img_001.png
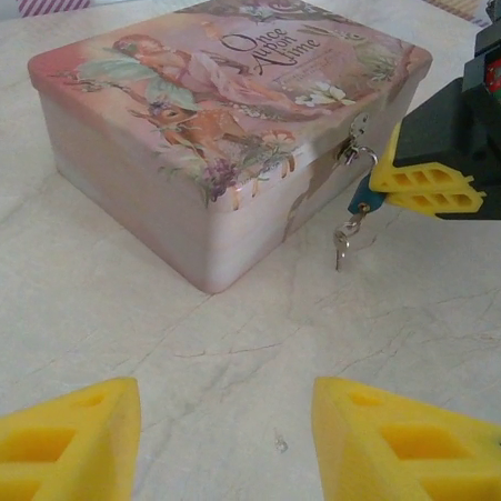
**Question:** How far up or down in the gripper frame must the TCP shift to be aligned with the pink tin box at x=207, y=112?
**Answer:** 26 mm up

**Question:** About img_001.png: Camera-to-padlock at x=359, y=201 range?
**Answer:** 265 mm

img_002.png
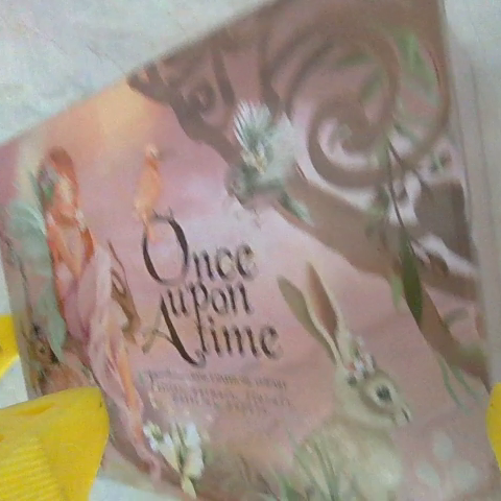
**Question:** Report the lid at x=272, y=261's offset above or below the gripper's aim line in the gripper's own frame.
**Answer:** 11 mm up

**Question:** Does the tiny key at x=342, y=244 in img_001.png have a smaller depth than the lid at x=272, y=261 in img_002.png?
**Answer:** no

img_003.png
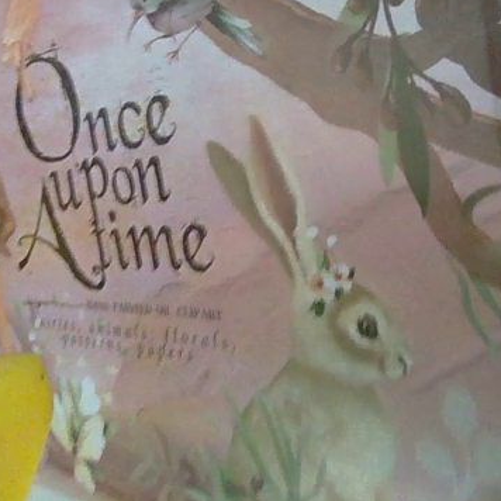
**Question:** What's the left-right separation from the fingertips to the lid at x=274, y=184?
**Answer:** 5 mm to the left

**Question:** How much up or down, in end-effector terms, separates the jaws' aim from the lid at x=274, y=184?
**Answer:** 24 mm up

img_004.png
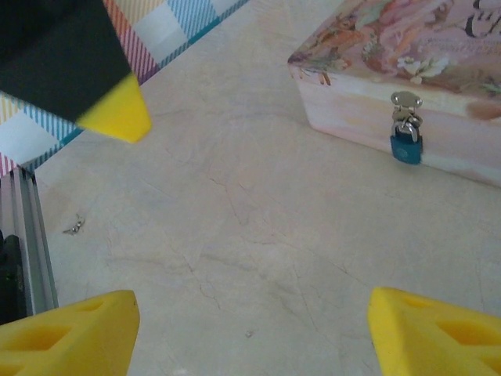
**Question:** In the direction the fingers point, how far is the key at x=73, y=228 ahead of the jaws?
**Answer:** 288 mm

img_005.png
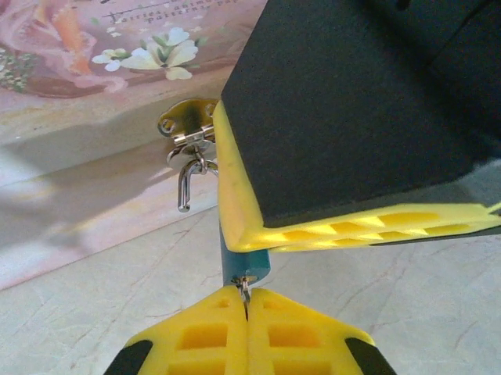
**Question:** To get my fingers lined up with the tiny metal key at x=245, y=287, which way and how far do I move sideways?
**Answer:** 1 mm to the left

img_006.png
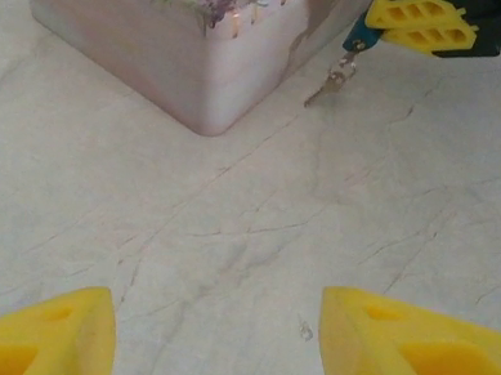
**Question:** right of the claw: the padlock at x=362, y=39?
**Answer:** yes

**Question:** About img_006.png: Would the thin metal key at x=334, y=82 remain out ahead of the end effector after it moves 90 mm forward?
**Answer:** yes

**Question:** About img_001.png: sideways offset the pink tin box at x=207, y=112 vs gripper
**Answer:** 9 mm to the left

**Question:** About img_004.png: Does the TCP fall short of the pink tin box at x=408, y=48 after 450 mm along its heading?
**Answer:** no

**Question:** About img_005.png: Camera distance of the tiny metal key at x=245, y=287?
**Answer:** 89 mm

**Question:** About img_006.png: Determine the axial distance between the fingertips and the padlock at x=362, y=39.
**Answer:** 210 mm

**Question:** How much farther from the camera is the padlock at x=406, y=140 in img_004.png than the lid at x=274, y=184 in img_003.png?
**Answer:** 148 mm

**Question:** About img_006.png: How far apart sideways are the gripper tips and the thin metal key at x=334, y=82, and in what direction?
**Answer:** 75 mm to the right

